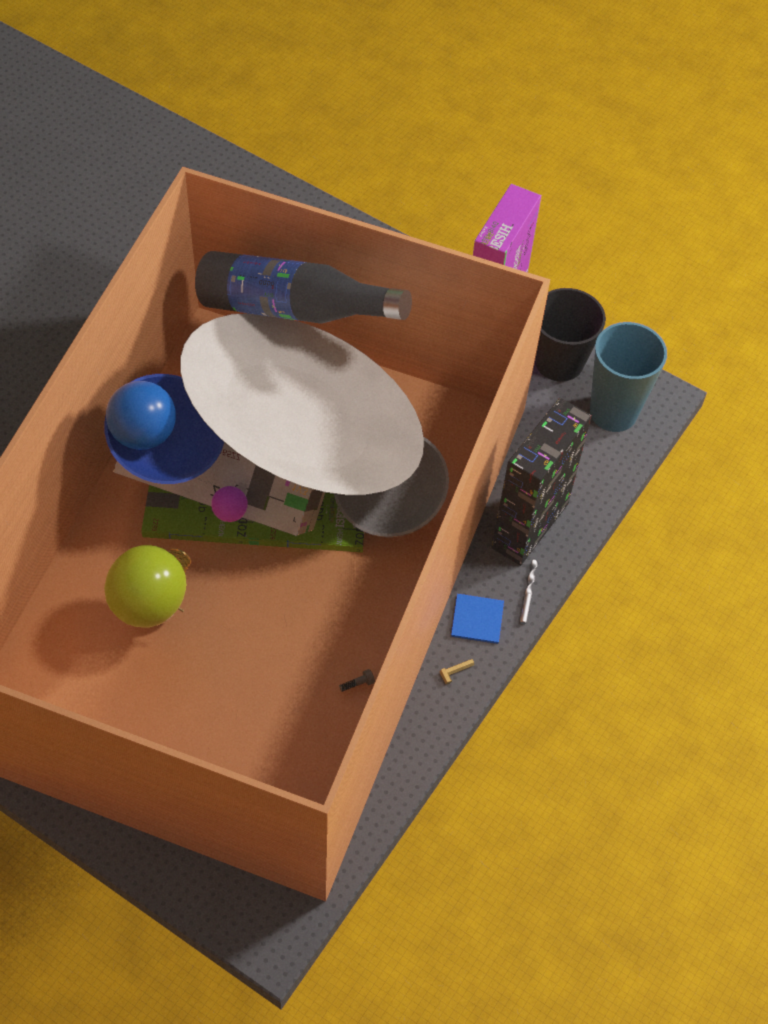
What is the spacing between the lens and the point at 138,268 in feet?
5.03

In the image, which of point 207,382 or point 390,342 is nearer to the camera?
point 207,382

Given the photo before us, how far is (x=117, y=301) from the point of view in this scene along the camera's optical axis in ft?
4.95

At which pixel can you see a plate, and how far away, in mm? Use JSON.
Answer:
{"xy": [302, 404], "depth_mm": 1562}

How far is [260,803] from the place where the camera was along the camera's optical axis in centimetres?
124.3

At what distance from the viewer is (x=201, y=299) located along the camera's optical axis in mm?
1597

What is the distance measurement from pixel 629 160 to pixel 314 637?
1.70 m

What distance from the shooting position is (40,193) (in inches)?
72.60

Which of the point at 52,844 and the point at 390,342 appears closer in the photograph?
the point at 52,844

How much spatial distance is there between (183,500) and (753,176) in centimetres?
172.8

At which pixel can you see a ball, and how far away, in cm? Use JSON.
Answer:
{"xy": [229, 503], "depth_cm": 148.9}

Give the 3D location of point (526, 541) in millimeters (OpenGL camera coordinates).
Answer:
(145, -30, -1547)

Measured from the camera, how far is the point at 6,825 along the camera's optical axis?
7.124 feet

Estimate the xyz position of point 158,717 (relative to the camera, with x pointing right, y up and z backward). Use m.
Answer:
(-0.220, -0.200, -1.480)

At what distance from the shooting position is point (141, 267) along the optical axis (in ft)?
5.06

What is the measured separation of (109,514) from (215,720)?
26.5 cm

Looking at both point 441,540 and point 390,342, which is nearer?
point 441,540

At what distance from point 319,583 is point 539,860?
796 millimetres

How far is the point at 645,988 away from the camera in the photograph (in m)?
2.08
